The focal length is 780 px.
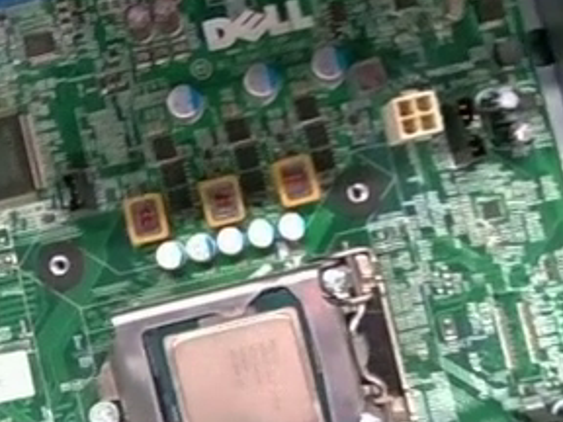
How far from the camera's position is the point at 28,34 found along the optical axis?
0.611ft

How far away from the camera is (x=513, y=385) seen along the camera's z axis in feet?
0.64

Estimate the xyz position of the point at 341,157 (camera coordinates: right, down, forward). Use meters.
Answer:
(0.014, -0.013, 0.193)

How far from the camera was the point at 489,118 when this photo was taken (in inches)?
7.52

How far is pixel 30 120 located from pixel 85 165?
0.02 meters

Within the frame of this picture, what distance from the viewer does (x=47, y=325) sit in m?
0.18

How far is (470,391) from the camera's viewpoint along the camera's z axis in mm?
194

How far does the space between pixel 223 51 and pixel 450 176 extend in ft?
0.21

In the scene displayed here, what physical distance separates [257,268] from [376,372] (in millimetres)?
38

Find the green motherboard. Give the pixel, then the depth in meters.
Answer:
(42, 75), 0.186 meters

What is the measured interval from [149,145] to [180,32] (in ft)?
0.10

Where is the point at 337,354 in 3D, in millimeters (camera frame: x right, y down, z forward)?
(13, 34, 188)

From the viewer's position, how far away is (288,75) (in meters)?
0.19

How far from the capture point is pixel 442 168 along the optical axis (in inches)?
7.69

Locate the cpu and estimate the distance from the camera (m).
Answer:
(233, 383), 0.183 m

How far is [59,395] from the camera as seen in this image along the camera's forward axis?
0.18 meters
